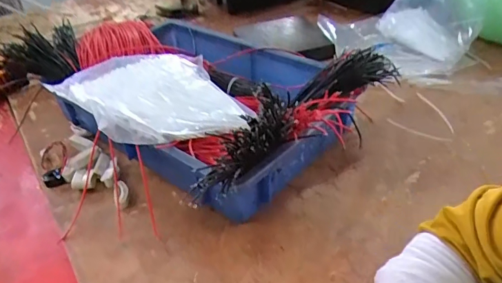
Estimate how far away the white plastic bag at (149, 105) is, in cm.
59.2
